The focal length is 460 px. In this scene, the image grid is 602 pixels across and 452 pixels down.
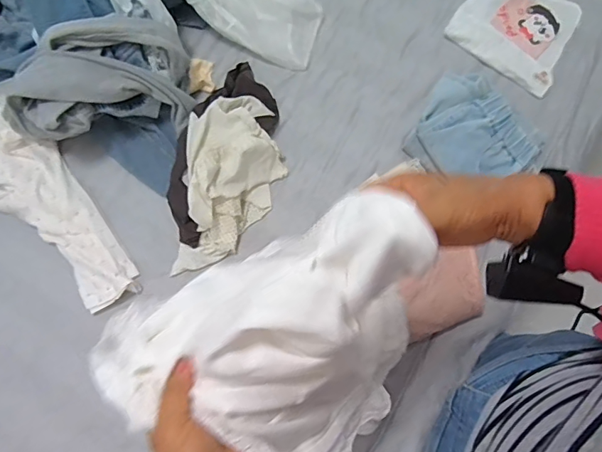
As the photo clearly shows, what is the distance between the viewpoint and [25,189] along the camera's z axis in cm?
82.8

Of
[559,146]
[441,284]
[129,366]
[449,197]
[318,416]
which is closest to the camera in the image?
[449,197]

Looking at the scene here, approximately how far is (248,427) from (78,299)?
20.97 inches

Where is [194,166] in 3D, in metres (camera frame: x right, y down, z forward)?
(-0.164, -0.095, 0.763)

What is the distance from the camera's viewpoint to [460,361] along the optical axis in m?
0.741

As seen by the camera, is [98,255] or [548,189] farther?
[98,255]

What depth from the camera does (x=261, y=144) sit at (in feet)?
2.580

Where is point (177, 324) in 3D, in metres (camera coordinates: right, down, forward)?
(-0.103, 0.083, 0.419)

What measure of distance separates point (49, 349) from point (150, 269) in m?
0.192

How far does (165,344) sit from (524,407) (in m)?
0.294

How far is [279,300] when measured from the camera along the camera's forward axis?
12.30 inches

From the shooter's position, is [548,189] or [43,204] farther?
[43,204]

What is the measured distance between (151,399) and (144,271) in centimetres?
44.8

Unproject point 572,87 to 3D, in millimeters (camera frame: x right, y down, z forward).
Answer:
(508, -259, 792)

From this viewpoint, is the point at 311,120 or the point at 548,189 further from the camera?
the point at 311,120

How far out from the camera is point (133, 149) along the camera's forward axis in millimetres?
874

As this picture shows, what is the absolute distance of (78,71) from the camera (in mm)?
754

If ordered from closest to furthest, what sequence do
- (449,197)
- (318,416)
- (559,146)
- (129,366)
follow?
(449,197)
(129,366)
(318,416)
(559,146)

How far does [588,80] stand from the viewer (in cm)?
79.2

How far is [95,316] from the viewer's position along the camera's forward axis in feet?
2.639

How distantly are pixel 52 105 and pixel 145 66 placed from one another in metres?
0.150

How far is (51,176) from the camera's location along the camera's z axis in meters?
0.850

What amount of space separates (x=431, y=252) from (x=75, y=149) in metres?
0.769
